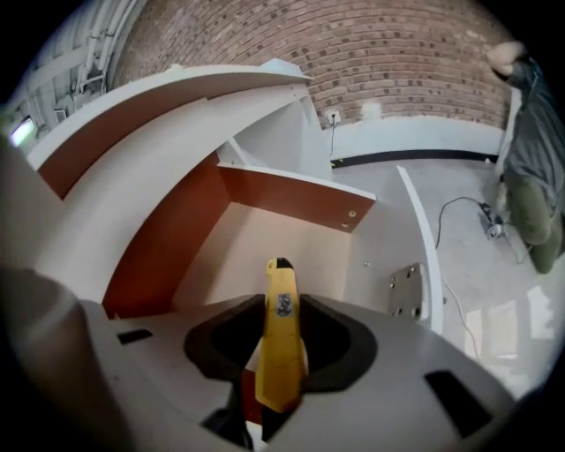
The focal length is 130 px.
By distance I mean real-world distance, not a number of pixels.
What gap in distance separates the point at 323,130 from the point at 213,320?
4.123ft

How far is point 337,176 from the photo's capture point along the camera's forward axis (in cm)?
106.5

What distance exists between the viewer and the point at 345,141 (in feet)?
3.066

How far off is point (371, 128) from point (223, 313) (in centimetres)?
130.9

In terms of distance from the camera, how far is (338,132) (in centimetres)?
89.9

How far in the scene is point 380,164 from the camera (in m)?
0.932

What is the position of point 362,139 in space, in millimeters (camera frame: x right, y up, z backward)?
(636, 720, -873)

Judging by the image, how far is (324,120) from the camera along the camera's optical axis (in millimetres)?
858

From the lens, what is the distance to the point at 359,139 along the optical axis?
880mm

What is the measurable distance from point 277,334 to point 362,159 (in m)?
1.322

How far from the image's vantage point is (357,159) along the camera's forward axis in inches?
39.55

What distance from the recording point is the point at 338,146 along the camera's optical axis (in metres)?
0.987

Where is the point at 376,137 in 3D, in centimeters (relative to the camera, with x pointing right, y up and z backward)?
(74.2, 72.6, -82.1)
